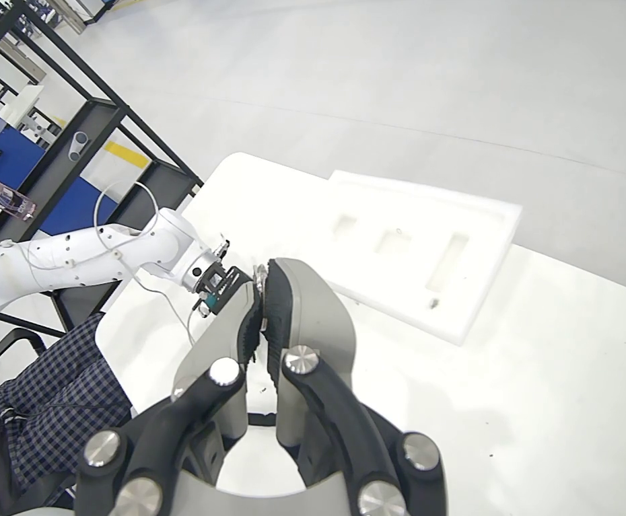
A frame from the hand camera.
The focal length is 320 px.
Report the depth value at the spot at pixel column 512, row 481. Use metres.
0.357 metres.
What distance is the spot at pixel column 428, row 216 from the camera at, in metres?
The spot at pixel column 428, row 216 sits about 0.513 metres away.
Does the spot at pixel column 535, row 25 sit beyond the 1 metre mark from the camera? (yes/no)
Yes
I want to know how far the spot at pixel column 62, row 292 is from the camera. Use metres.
1.261 metres, roughly.
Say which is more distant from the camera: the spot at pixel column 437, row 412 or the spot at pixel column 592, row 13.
The spot at pixel column 592, row 13, by depth.
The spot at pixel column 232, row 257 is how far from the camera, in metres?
Roughly 0.669 metres.
